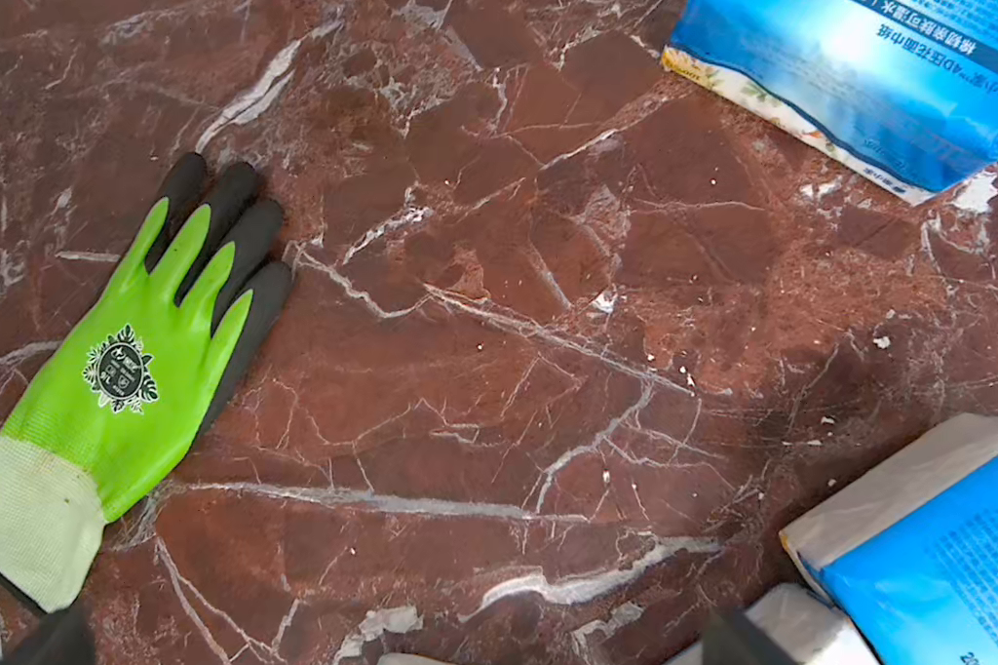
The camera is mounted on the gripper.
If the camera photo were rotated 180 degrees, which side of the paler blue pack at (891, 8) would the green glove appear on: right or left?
right

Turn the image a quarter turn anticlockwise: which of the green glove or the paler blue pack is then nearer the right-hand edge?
the green glove

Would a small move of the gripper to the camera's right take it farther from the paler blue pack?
no

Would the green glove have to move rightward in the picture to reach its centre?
yes

